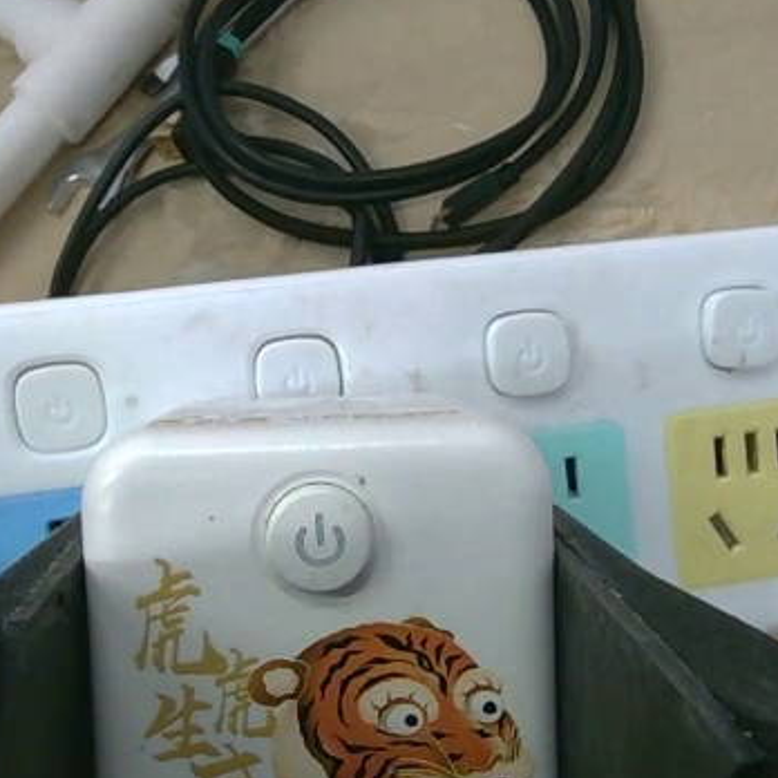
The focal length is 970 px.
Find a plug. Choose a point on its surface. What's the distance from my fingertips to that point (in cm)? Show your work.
Where the fingertips would meet: pixel (325, 548), depth ≈ 14.8 cm
Plug: pixel (423, 499), depth ≈ 11.3 cm
Forward = object depth - fingertip depth = 11.3 - 14.8 = -3.5 cm
Right of the fingertips ≈ 1.2 cm
Down from the fingertips ≈ -1.2 cm
Total distance = √(forward² + right² + down²) = √((-3.5)² + 1.2² + (-1.2)²) = 3.9 cm
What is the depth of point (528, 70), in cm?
34.1
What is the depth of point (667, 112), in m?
0.318
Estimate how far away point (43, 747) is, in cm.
10.3
